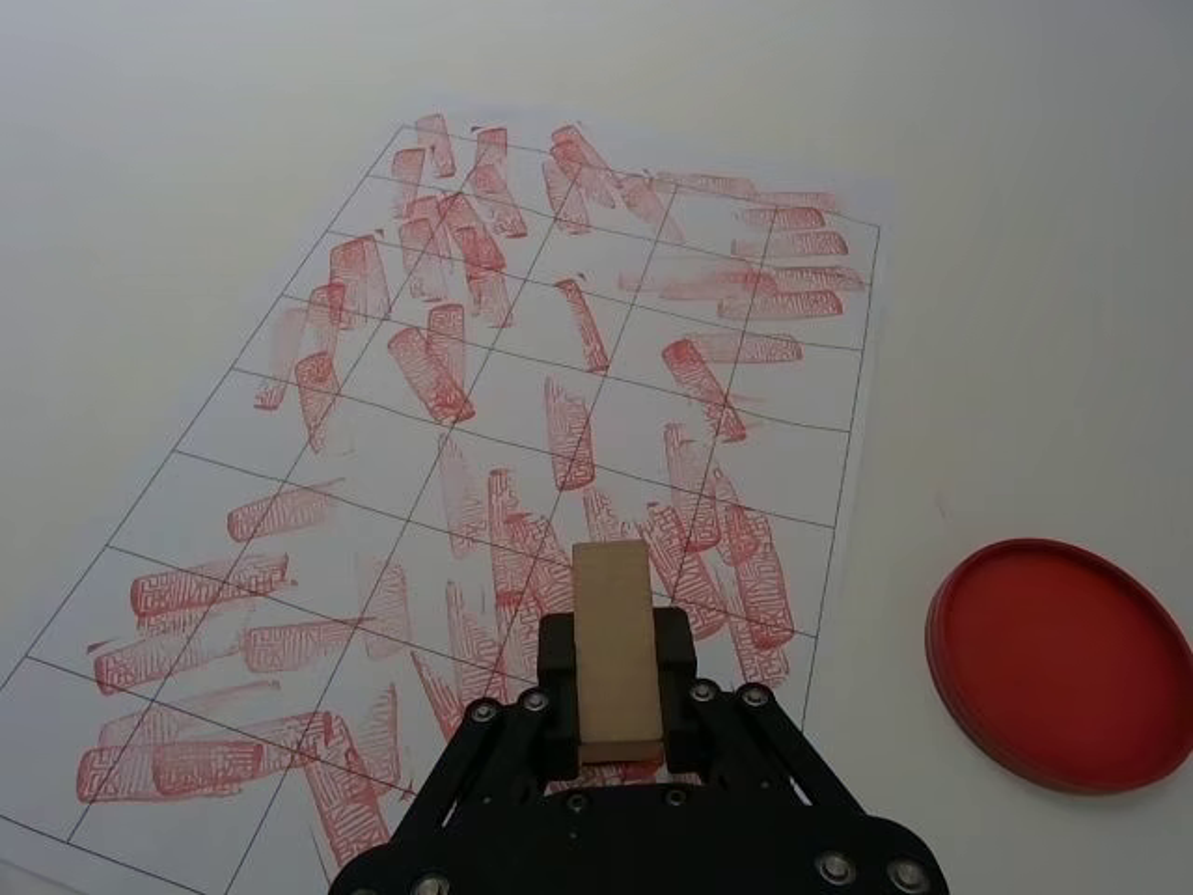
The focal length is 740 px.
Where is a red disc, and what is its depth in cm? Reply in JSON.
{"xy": [1063, 666], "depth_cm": 19.0}
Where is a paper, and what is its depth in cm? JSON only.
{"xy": [556, 334], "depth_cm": 24.2}
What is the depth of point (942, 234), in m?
0.27
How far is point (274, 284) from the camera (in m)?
0.25
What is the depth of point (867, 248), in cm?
26.1
